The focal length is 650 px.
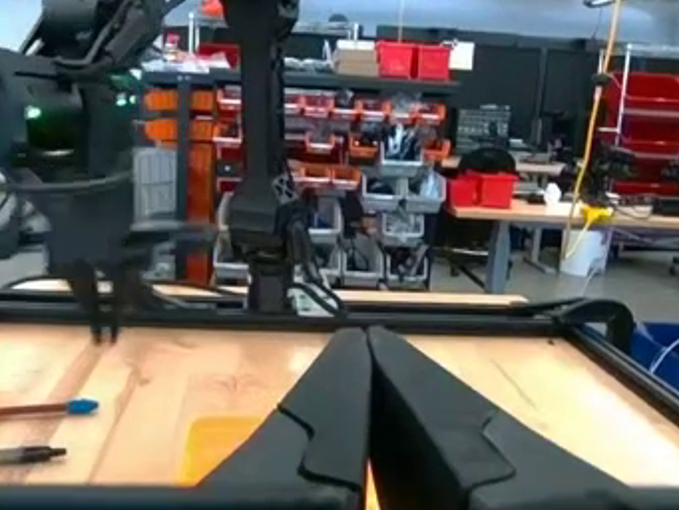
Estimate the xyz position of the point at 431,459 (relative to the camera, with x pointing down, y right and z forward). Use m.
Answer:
(0.021, 0.009, 0.069)

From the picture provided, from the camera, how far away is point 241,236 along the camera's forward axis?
733 mm

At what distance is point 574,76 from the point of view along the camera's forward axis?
4.118m

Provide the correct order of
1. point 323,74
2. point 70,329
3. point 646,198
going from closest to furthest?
1. point 70,329
2. point 323,74
3. point 646,198

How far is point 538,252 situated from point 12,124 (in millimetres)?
3851

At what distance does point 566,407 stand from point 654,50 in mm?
4952

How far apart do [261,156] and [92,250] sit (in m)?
0.281

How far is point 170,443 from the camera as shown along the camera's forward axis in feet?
1.629

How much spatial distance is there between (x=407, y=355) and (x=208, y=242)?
1.396ft

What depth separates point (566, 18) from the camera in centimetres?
477.7

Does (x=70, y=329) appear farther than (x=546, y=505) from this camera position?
Yes

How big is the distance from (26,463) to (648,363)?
2.610m

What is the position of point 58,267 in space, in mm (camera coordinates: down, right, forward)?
(10, -214, 475)

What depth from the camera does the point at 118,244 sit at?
1.564ft

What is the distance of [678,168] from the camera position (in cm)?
299.9

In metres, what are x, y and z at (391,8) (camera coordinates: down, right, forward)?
(-1.783, 0.366, 4.649)

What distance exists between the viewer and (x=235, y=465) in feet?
0.200

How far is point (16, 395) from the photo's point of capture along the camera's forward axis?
55.2 centimetres

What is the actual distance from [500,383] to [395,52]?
1.741 metres

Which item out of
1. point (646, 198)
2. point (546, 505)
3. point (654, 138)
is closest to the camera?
point (546, 505)

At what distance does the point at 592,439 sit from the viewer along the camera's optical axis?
1.814 feet

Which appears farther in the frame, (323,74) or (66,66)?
(323,74)
